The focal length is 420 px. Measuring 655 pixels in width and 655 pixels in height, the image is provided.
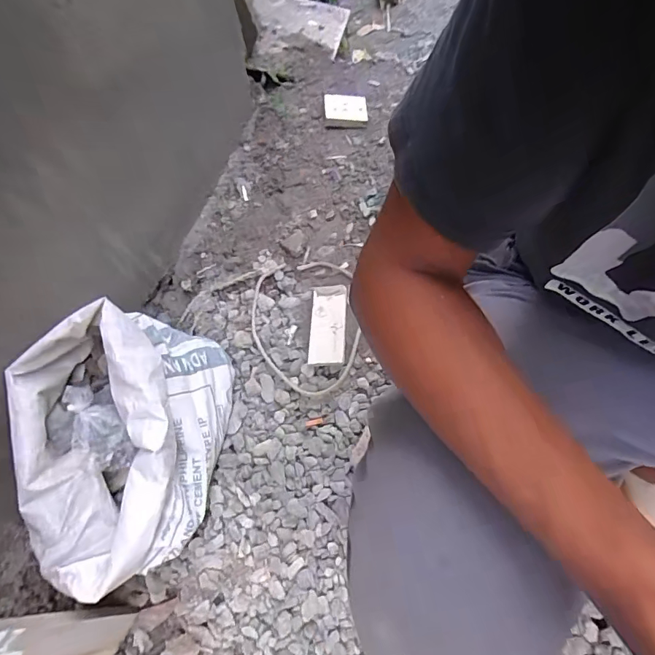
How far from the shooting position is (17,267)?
0.55 metres

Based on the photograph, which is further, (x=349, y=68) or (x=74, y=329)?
(x=349, y=68)

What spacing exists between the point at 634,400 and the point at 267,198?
0.77m

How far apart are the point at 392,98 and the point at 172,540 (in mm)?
1019

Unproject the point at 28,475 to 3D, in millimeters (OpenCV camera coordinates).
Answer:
(-386, 191, 548)

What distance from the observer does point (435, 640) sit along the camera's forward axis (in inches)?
8.35

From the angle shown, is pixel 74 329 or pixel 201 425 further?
pixel 201 425

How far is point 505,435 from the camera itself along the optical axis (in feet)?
0.66

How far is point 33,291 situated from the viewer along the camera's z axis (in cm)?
57.9

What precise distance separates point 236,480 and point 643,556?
60.9cm

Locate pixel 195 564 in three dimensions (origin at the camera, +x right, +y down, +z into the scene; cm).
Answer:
(-20.1, 36.0, 64.5)

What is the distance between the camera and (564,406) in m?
0.35

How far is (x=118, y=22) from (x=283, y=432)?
2.320 feet

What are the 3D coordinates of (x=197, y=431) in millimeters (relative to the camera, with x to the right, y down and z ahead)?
(-196, 156, 636)

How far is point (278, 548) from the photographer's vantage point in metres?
0.63

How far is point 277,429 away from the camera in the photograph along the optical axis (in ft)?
2.28

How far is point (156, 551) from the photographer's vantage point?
0.59 metres

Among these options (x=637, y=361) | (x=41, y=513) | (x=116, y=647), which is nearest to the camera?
(x=637, y=361)

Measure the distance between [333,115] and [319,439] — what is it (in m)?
0.72

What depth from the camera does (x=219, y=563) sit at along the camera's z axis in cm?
63.7

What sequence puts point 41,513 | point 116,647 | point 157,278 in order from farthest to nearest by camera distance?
point 157,278
point 116,647
point 41,513

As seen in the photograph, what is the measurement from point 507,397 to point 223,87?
38.51 inches

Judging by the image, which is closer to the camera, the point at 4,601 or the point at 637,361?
the point at 637,361
